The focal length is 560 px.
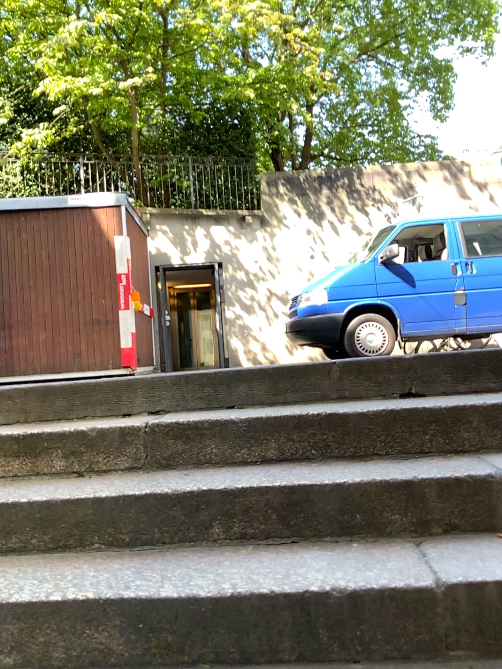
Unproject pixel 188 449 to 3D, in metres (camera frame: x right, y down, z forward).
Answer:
(-0.22, 0.41, 1.93)

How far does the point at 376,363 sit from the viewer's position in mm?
2213

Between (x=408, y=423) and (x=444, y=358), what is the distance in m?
0.47

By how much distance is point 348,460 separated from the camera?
6.08 feet

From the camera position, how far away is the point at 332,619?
1264mm

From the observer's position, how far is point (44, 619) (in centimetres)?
133

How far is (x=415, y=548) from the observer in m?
1.45

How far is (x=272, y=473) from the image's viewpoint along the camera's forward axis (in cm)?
172

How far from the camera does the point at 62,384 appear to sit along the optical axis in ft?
7.77

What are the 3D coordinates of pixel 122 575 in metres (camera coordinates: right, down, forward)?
(-0.33, 0.62, 1.43)

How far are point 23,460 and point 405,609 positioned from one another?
1.37 meters

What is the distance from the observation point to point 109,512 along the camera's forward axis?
5.40ft

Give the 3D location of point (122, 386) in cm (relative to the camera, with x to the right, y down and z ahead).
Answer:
(-54, 23, 231)

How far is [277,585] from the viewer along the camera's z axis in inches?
51.4

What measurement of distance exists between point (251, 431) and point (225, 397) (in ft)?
1.17

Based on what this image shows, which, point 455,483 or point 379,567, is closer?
point 379,567

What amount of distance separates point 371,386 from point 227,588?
3.56 feet

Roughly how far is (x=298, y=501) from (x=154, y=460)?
1.93 ft

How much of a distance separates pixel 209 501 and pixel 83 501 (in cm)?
38
